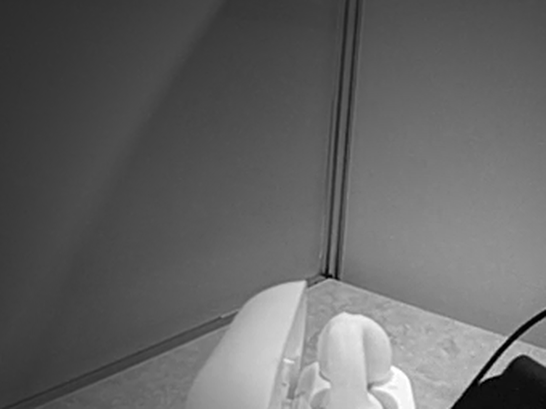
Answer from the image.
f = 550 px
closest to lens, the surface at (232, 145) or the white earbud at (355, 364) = white earbud at (355, 364)
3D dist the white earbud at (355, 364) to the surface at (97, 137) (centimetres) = 62.7
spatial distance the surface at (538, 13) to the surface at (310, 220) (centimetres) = 56.7
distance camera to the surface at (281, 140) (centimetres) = 94.1
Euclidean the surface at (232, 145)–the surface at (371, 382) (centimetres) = 77.0
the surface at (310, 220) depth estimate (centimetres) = 105.6
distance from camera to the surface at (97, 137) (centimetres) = 66.5
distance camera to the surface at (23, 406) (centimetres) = 61.4
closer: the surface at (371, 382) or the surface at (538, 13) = surface at (371, 382)
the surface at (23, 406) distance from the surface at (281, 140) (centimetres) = 59.2
